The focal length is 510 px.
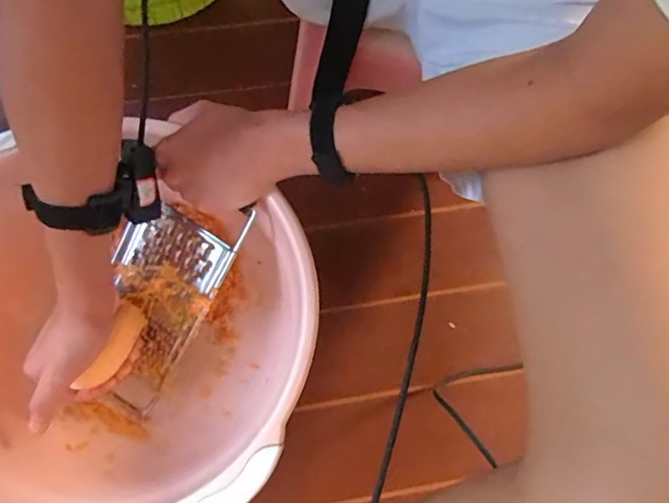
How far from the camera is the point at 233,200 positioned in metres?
0.45

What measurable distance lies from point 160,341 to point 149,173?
0.18 m

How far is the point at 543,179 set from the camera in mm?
341

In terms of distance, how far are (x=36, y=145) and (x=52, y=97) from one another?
0.116 feet

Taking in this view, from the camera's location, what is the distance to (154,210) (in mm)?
457

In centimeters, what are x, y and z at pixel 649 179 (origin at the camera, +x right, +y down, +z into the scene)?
(18.9, -4.3, 30.7)

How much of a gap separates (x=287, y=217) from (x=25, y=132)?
20.6cm

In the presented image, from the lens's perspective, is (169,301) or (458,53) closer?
(458,53)

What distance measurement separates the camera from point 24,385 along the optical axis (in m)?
0.50

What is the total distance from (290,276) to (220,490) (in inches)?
7.26

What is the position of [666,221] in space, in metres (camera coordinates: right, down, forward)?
(0.194, -0.018, 0.298)

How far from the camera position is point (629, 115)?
0.932 feet

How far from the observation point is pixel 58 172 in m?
0.36

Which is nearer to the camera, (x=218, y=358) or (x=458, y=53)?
(x=458, y=53)

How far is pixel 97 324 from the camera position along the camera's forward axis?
1.432ft

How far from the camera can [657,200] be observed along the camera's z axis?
30.2cm

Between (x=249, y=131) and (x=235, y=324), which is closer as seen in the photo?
(x=249, y=131)

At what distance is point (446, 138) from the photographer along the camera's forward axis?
0.34 meters

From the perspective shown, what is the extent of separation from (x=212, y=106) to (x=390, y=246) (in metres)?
0.26

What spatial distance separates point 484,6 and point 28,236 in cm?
44.9

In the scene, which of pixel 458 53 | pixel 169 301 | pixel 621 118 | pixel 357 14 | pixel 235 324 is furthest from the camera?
pixel 235 324

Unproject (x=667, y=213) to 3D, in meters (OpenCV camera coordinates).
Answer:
(0.195, -0.022, 0.299)

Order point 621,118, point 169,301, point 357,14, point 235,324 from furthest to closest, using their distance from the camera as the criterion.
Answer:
point 235,324 > point 169,301 > point 357,14 > point 621,118
